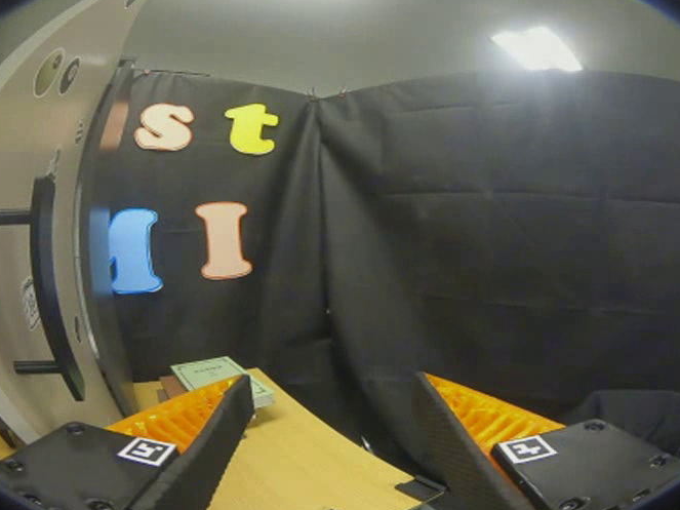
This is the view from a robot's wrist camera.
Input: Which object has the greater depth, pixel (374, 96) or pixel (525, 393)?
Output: Pixel (374, 96).
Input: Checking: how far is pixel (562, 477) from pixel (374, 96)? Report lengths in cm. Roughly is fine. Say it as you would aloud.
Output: One hundred twenty-two centimetres.
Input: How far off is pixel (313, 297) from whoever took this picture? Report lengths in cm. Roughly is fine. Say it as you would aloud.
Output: One hundred twenty centimetres.
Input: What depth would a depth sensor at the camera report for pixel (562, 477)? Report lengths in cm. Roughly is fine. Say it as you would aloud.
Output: Five centimetres.
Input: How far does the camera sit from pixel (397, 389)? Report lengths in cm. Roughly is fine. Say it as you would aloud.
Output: One hundred centimetres.
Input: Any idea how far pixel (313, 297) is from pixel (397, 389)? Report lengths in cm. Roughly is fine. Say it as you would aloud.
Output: Forty-seven centimetres.
